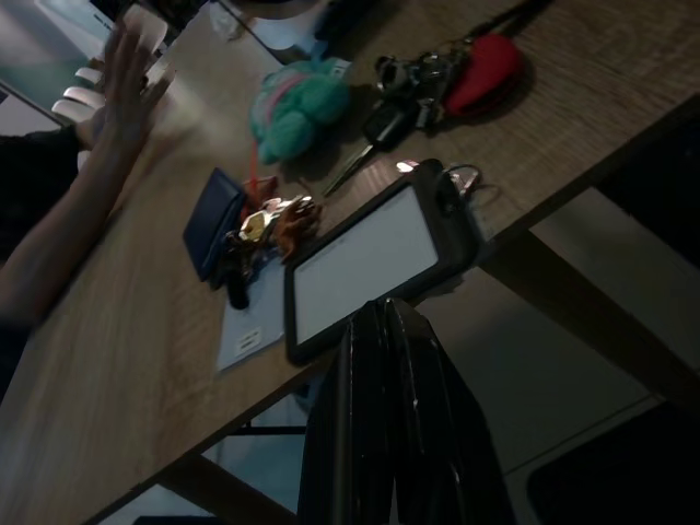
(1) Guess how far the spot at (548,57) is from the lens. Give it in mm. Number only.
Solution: 197
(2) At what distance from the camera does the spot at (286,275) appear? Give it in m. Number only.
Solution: 0.248
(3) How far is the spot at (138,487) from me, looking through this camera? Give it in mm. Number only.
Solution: 264
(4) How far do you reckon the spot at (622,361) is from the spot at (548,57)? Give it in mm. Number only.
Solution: 358
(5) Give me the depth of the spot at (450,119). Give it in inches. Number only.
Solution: 8.7
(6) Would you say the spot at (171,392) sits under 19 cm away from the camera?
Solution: No
